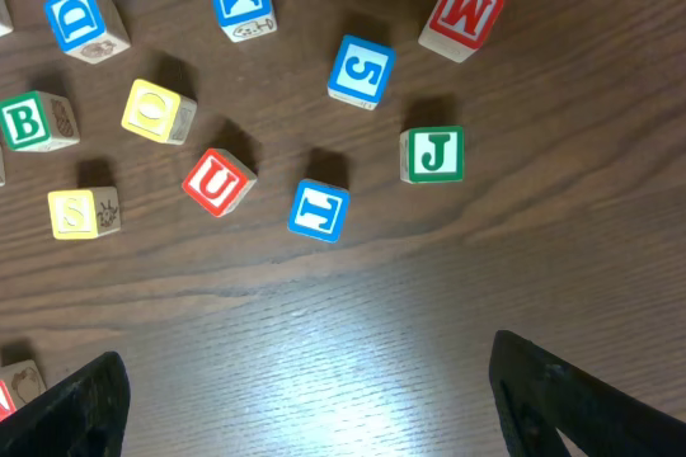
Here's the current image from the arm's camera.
> In Hebrew reading order, which of the animal-picture cube located at (x=36, y=114) or the blue-faced cube located at (x=320, y=198) would be read first?
a) the animal-picture cube
b) the blue-faced cube
b)
> Turn the picture a quarter turn counterclockwise: would the blue-faced cube located at (x=320, y=198) be below or above the animal-picture cube located at (x=36, y=114)?
a) below
b) above
b)
